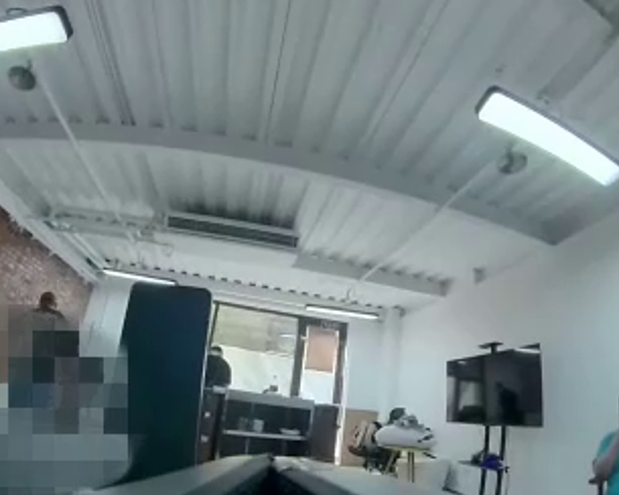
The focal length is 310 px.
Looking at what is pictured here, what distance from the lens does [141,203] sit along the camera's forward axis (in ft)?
10.714

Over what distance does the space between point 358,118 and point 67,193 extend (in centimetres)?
332.8

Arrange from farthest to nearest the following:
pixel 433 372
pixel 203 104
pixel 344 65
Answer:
pixel 433 372, pixel 203 104, pixel 344 65

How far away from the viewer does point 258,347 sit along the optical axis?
15.683 ft

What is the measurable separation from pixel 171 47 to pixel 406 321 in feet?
16.347

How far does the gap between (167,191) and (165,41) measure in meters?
1.669

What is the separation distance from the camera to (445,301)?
439.0 centimetres

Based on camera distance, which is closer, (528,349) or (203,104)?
(203,104)

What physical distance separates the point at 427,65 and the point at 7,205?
4232 mm

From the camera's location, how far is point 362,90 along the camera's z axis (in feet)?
6.497

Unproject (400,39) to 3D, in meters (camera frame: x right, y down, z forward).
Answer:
(0.533, -1.189, 1.640)

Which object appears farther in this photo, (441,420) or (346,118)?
(441,420)

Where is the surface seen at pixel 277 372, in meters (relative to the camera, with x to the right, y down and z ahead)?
(-0.503, 2.019, 4.679)

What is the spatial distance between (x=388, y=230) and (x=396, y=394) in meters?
2.977

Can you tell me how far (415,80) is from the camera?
1.863m

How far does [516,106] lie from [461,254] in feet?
8.194

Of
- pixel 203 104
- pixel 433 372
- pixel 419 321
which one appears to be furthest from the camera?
pixel 419 321

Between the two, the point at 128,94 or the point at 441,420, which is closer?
the point at 128,94

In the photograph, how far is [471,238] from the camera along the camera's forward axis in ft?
10.860

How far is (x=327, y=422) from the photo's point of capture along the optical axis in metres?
2.249

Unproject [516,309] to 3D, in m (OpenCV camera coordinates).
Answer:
(2.316, 0.599, 3.112)

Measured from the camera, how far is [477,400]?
2.775 meters

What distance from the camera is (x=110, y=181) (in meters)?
2.902
